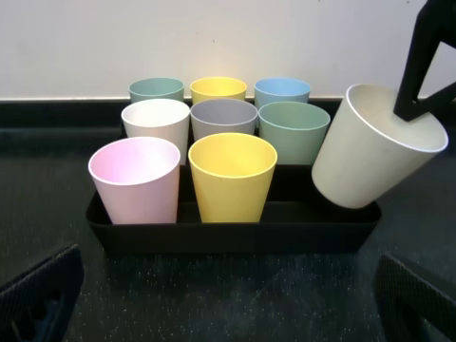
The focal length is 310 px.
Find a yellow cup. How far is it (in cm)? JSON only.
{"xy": [232, 157], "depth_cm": 29.7}
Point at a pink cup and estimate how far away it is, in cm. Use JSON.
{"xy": [133, 166], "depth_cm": 29.2}
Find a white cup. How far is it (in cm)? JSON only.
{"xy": [377, 146], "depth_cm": 20.6}
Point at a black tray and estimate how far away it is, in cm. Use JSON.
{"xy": [306, 226], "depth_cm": 25.6}
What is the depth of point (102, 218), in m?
0.28
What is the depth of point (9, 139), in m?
0.47
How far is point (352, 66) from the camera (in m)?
0.45
